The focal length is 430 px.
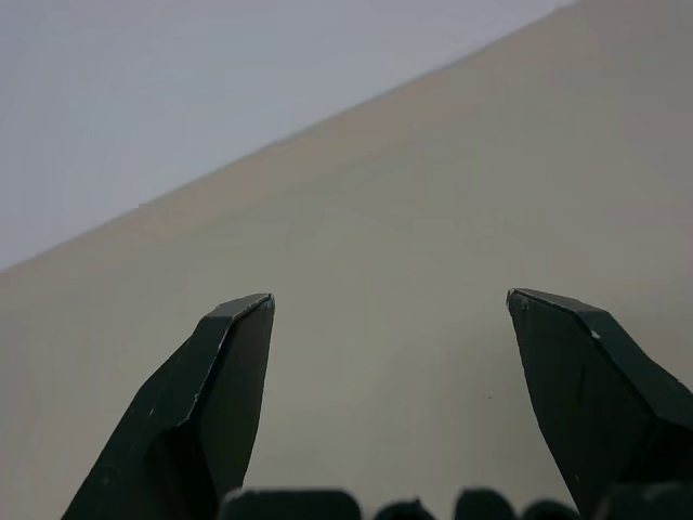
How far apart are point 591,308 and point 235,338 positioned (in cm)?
6.4

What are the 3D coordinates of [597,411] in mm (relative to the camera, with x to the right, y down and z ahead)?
(41, 24, 68)

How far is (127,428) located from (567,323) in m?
0.073

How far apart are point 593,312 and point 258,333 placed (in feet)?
0.208

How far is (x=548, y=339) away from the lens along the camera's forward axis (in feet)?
0.273

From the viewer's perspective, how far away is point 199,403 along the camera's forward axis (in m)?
0.060

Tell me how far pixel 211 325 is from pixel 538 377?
0.215ft

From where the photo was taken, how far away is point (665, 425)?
0.058 m

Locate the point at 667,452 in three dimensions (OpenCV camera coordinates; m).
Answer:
(0.046, 0.027, 0.059)

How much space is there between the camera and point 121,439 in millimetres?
58

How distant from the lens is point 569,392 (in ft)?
0.248

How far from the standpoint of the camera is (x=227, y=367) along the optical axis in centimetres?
6.9

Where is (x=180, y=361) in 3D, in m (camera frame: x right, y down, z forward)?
(-0.025, 0.016, 0.066)

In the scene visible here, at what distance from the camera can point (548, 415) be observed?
0.271ft

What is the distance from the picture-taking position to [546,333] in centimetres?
8.4

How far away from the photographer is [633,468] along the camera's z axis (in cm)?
6.2
